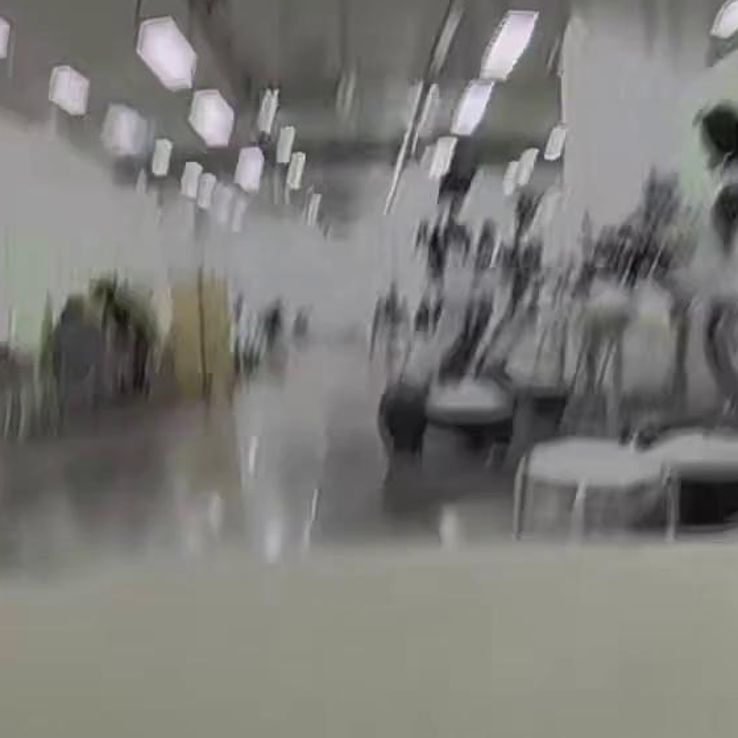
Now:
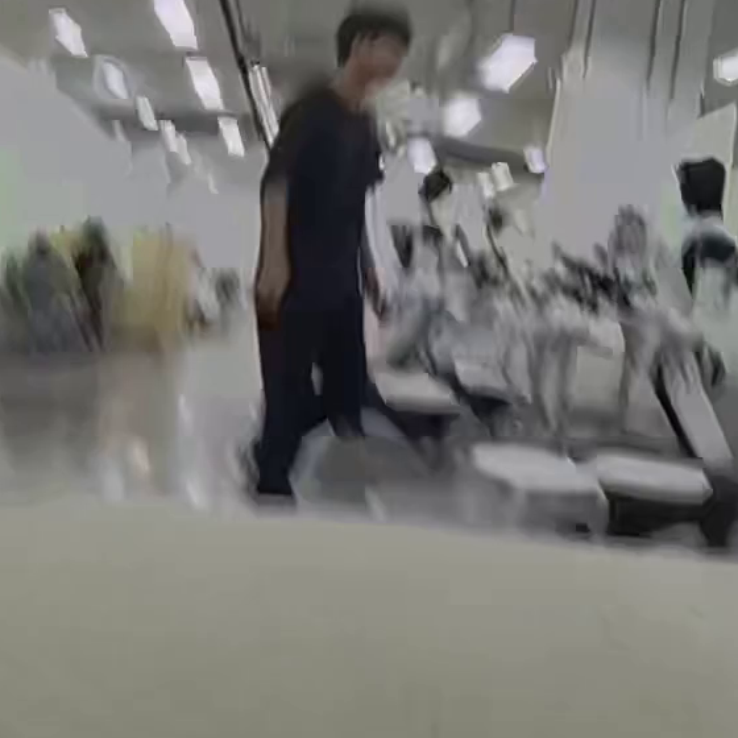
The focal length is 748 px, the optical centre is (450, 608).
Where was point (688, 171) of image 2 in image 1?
[706, 123]
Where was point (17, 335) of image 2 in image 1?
[67, 401]
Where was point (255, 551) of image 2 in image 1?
[290, 596]
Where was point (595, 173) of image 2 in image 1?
[611, 145]
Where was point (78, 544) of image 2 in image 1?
[96, 617]
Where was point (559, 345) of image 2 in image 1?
[605, 329]
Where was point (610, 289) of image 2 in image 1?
[647, 263]
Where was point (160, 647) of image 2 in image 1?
[169, 727]
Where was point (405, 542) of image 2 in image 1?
[448, 564]
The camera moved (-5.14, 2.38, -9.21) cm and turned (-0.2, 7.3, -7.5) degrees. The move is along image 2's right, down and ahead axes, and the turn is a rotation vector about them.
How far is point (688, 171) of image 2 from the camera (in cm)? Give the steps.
Same point in image 1: (706, 123)
Lens distortion: too large to triangulate
Depth ≈ 241.7 cm
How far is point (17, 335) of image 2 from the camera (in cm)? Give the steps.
Same point in image 1: (67, 401)
Lens distortion: too large to triangulate
Depth ≈ 589.0 cm
